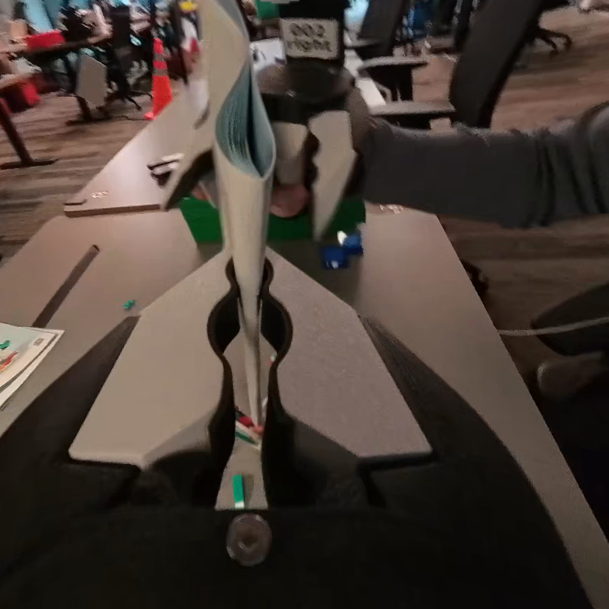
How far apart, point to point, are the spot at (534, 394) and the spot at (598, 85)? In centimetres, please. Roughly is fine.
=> Somewhere around 322 centimetres.
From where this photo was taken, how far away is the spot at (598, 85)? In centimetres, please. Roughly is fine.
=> Estimated at 316 centimetres.
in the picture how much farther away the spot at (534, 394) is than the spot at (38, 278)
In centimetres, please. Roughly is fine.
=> Depth difference is 58 centimetres.
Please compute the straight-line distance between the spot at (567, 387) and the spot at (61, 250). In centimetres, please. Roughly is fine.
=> Roughly 128 centimetres in a straight line.
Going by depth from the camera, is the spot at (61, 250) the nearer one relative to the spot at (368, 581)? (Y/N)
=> N
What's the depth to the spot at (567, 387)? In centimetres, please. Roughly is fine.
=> Estimated at 112 centimetres.
